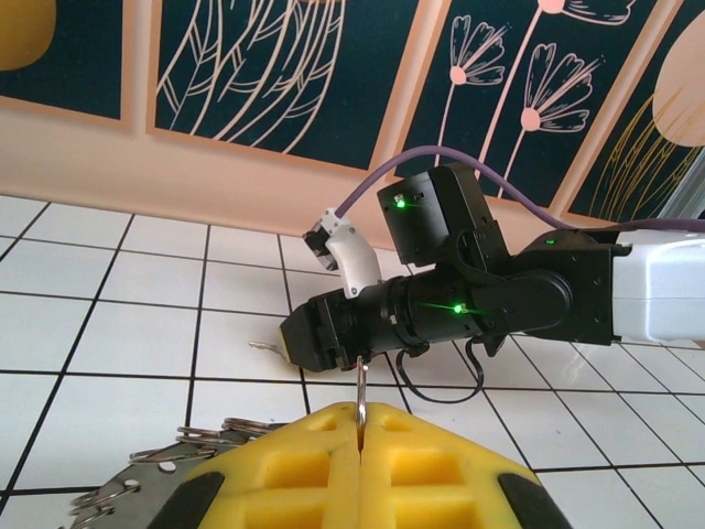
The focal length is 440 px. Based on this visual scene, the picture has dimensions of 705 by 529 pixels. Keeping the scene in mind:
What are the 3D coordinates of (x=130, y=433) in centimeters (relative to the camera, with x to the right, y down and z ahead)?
(-16.3, 12.3, 32.0)

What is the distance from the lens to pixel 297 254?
2.048ft

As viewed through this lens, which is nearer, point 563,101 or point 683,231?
point 683,231

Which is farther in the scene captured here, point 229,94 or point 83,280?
point 229,94

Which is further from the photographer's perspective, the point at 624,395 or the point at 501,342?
the point at 624,395

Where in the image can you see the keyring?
[132,489]

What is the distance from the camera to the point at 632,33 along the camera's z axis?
0.650 m

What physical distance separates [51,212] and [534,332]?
574 millimetres

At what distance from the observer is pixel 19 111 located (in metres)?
0.540

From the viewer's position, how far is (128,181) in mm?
610

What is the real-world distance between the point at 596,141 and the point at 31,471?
84.6cm

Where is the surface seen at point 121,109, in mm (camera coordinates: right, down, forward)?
(-298, -205, 562)

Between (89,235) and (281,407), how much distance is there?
333 mm

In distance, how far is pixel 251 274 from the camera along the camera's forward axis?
543 mm

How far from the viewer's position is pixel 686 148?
2.560ft

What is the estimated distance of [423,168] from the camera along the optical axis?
689mm

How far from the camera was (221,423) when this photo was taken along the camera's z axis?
348 mm

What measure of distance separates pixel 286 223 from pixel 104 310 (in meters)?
0.325
